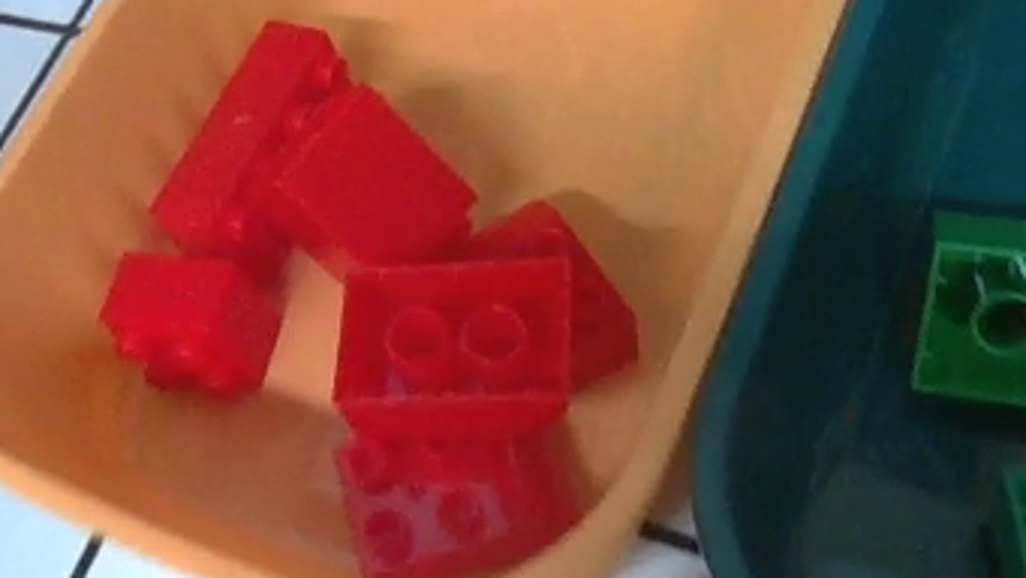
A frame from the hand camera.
1. Should the operator aim the camera further right or left to frame the small red square plastic brick at (194,320) in the middle?
1) left
2) right
1
2. In a swap of the green lego at (1021,290) and the small red square plastic brick at (194,320), is the small red square plastic brick at (194,320)'s trip across the image toward the right or left?
1) left
2) right
2
